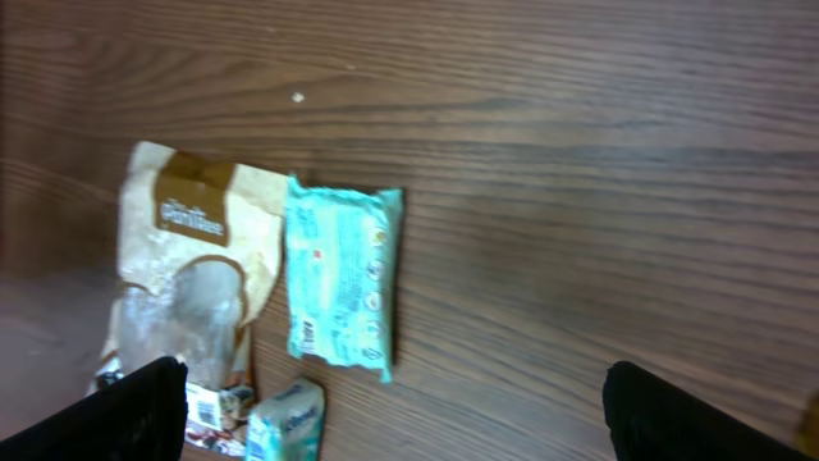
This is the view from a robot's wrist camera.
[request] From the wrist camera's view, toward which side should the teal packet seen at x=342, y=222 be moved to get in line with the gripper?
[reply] Right
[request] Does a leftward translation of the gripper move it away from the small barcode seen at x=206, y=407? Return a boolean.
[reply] False
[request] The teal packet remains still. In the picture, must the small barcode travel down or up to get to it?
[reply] Up
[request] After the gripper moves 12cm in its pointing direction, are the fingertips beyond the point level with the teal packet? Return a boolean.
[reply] False
